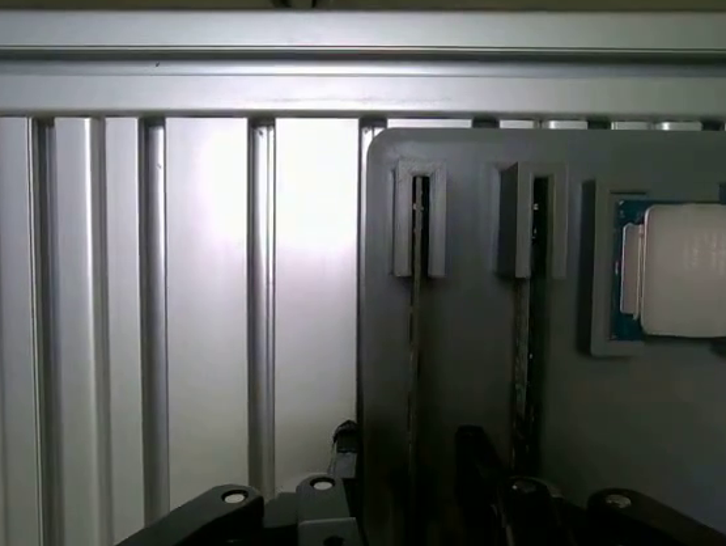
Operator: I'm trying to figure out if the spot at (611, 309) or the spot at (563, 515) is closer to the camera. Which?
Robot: the spot at (563, 515)
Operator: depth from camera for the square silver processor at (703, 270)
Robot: 161 mm
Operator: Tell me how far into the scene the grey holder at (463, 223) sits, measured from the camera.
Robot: 174 mm
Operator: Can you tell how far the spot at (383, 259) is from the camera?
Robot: 176 mm
